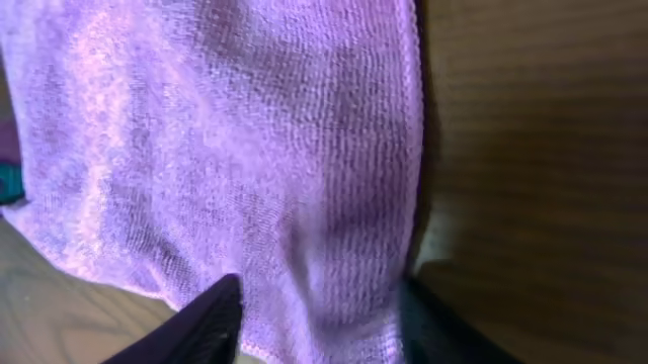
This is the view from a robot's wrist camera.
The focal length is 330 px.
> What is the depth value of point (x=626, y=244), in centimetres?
~6.9 centimetres
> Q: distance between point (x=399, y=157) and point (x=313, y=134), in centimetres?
~2.6 centimetres
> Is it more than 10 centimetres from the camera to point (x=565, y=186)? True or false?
false
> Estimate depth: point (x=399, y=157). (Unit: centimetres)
~8.9 centimetres
